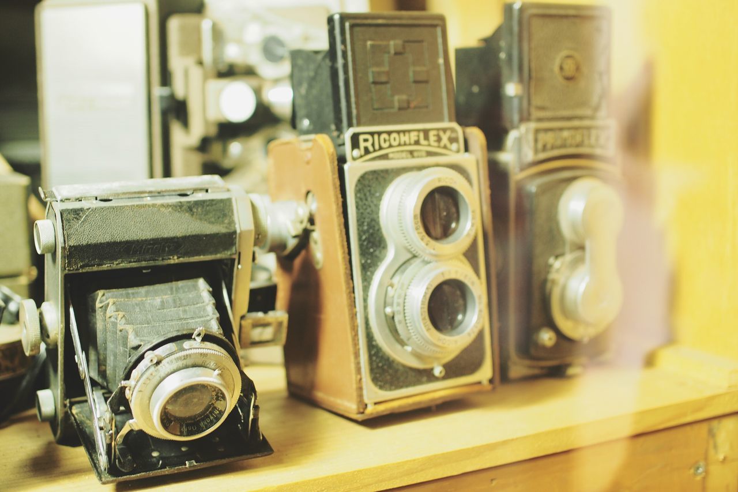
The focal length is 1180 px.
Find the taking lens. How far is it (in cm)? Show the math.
Position in the image: (194, 409)
Edge pixels: (161, 424), (225, 394)
Span in the image = √((225 - 161)² + (424 - 394)²) = 71 px
Actual span ≈ 2.9 cm
Distance = focal length · actual span / span in the image = 1180 · 2.9 / 71 = 48.2 cm
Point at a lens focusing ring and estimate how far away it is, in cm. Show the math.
Position in the image: (178, 379)
Edge pixels: (131, 408), (237, 365)
Span in the image = √((237 - 131)² + (408 - 365)²) = 114 px
Actual span ≈ 4.7 cm
Distance = focal length · actual span / span in the image = 1180 · 4.7 / 114 = 48.6 cm
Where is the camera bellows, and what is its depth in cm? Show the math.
Position in the image: (144, 321)
Edge pixels: (91, 346), (209, 290)
Span in the image = √((209 - 91)² + (346 - 290)²) = 131 px
Actual span ≈ 5.6 cm
Distance = focal length · actual span / span in the image = 1180 · 5.6 / 131 = 50.4 cm
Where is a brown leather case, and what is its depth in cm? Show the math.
Position in the image: (334, 288)
Edge pixels: (308, 137), (358, 419)
Span in the image = √((358 - 308)² + (419 - 137)²) = 286 px
Actual span ≈ 13.8 cm
Distance = focal length · actual span / span in the image = 1180 · 13.8 / 286 = 56.9 cm
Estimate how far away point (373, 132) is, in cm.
55.6
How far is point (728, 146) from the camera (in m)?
0.643
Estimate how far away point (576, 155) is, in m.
0.623
